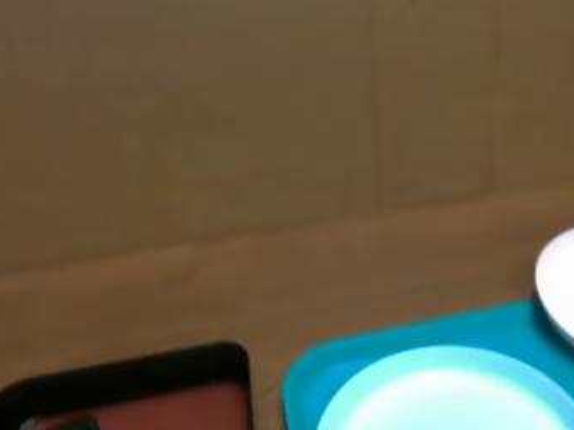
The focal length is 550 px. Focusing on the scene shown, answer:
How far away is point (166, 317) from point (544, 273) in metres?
0.355

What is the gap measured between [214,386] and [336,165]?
305mm

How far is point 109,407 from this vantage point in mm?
443

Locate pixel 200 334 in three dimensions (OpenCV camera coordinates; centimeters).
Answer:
(-7.7, 10.9, 51.4)

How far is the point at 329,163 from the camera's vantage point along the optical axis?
647 mm

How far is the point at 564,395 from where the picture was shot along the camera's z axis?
354mm

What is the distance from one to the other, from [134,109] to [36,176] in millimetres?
129

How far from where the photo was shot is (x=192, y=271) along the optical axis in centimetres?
61.0

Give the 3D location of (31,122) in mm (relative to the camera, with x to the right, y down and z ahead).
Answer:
(-253, -91, 603)

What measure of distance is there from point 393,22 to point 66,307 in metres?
0.444

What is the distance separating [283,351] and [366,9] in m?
0.356

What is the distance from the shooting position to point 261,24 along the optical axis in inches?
22.68

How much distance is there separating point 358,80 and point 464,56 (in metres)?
0.124

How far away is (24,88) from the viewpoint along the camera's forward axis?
1.929 feet

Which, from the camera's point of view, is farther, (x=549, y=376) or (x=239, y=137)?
(x=239, y=137)

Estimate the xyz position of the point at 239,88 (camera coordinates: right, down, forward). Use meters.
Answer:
(-0.047, -0.132, 0.603)

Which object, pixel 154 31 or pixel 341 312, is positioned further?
pixel 154 31

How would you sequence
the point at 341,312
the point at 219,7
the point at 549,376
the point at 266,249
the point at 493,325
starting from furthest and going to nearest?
the point at 266,249 > the point at 219,7 > the point at 341,312 > the point at 493,325 > the point at 549,376

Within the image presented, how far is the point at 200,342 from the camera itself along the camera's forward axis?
1.654 ft

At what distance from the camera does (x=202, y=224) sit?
668 millimetres

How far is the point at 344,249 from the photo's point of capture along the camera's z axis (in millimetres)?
606

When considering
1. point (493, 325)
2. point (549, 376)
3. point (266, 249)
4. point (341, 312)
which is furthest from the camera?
point (266, 249)

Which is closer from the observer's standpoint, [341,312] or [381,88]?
[341,312]
